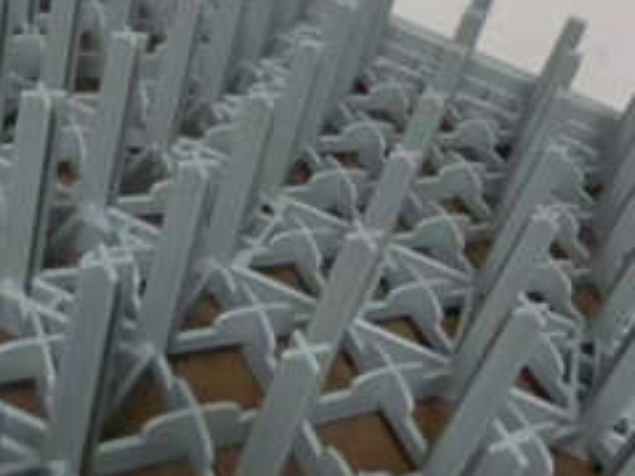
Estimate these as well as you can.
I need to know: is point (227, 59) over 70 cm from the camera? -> No.
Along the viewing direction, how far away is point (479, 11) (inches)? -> About 18.6 in.
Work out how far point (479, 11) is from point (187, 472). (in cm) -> About 30.9 cm.
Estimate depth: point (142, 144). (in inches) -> About 15.1 in.
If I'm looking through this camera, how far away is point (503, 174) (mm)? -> About 453 mm.
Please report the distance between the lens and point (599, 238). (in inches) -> About 17.3 in.
